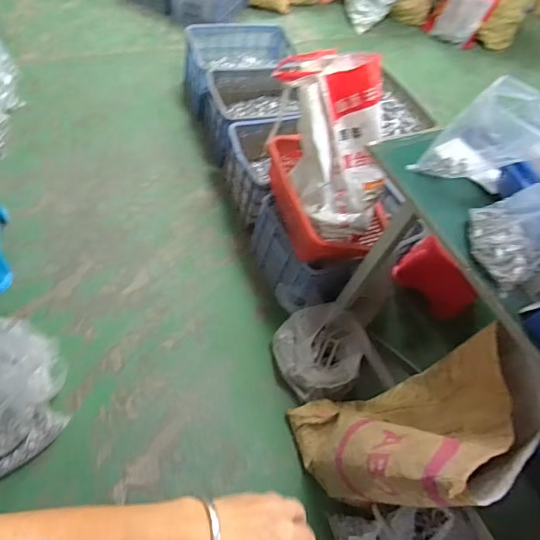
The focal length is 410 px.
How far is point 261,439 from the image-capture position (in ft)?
4.19

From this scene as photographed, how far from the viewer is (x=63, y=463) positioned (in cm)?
112.7

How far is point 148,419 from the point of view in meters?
1.25

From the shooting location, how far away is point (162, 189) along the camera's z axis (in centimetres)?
173.5

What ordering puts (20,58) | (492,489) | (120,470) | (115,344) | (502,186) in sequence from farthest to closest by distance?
1. (20,58)
2. (115,344)
3. (120,470)
4. (502,186)
5. (492,489)

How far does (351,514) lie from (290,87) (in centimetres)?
125.2

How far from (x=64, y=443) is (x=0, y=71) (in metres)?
1.73

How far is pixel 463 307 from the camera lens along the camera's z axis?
5.265 feet

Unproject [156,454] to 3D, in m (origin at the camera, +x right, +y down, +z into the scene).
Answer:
(-0.354, 0.560, 1.207)

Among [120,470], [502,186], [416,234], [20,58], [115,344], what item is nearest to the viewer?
[502,186]

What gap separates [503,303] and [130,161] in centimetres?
152.9

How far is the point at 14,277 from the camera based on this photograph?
1.44m

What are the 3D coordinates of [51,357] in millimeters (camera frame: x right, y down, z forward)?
(-697, 275, 1205)

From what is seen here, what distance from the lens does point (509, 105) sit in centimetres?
92.7

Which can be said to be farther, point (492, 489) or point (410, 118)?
point (410, 118)

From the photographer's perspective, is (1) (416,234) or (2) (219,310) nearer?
(2) (219,310)

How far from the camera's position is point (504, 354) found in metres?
0.98

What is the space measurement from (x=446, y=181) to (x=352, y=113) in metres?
0.35

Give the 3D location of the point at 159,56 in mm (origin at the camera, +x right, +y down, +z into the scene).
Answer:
(-639, -1196, 2242)

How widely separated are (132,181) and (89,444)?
109.4 cm

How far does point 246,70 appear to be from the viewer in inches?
85.90

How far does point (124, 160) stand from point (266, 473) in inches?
55.11

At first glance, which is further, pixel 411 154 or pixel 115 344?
pixel 115 344
